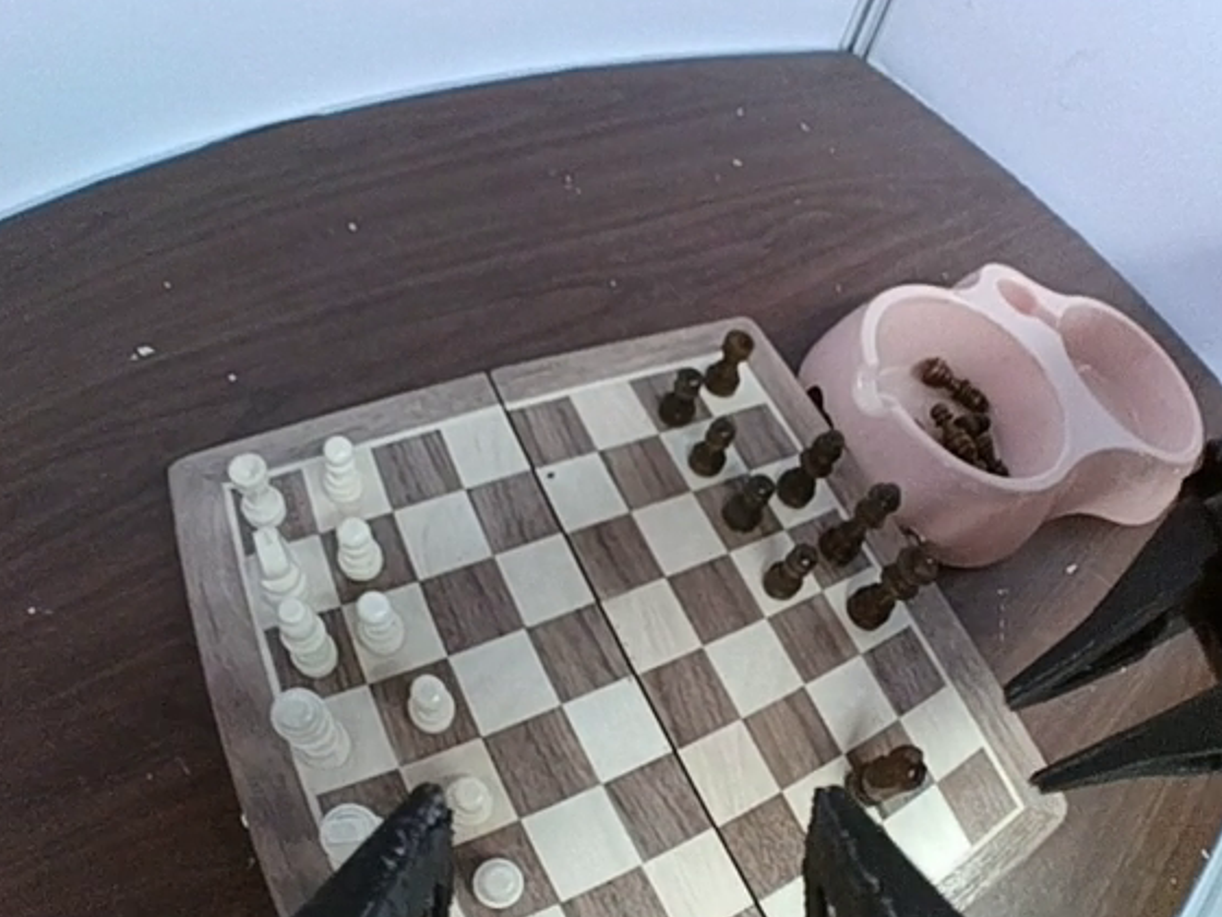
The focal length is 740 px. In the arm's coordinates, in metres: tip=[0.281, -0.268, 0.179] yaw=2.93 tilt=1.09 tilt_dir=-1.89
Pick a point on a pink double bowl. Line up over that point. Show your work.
Pink double bowl: pixel (963, 507)
Going straight down, the gripper lands at: (540, 881)
Error right in the picture ≈ 0.184 m
Error up in the picture ≈ 0.155 m
Picture right, in the arm's axes = (cos(yaw), sin(yaw)) = (cos(2.93), sin(2.93)) = (-0.978, 0.210)
Picture up, in the arm's axes = (-sin(yaw), cos(yaw)) = (-0.210, -0.978)
Move = error right · picture right + error up · picture up = 0.184 · (-0.978, 0.210) + 0.155 · (-0.210, -0.978) = (-0.213, -0.113) m
Target = tip + move = (0.281, -0.268) + (-0.213, -0.113) = (0.068, -0.381) m
Length of the move = √((-0.213)² + (-0.113)²) = 0.241 m
Already lined up (within 0.02 m)? 0.241 ≥ 0.02, so no
